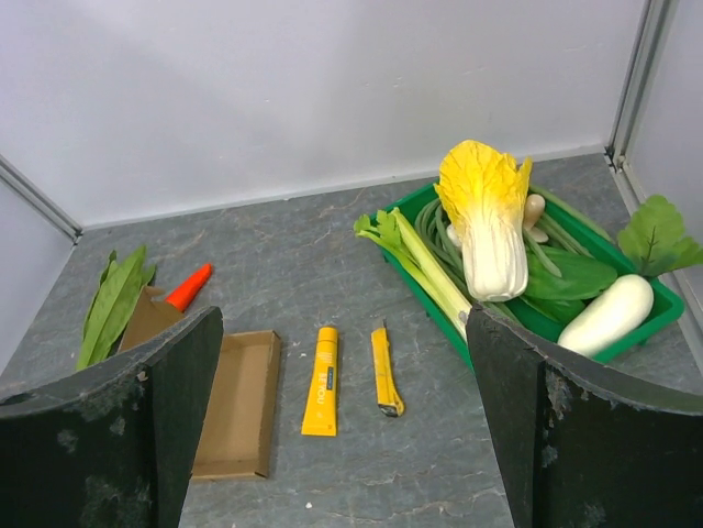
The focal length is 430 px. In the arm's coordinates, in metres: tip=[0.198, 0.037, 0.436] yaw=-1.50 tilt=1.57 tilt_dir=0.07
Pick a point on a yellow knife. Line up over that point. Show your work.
Yellow knife: pixel (391, 406)
Where the gripper would land: (453, 517)
Error right in the picture ≈ -0.058 m
Error up in the picture ≈ 0.128 m
Picture right, in the arm's axes = (cos(yaw), sin(yaw)) = (cos(-1.50), sin(-1.50)) = (0.071, -0.997)
Picture up, in the arm's axes = (-sin(yaw), cos(yaw)) = (0.997, 0.071)
Move = error right × picture right + error up × picture up = -0.058 × (0.071, -0.997) + 0.128 × (0.997, 0.071) = (0.123, 0.067) m
Goal = tip + move = (0.198, 0.037) + (0.123, 0.067) = (0.321, 0.104) m
Distance to move = √(0.123² + 0.067²) = 0.140 m
Lined up before the move (within 0.02 m)? 0.140 ≥ 0.02, so no
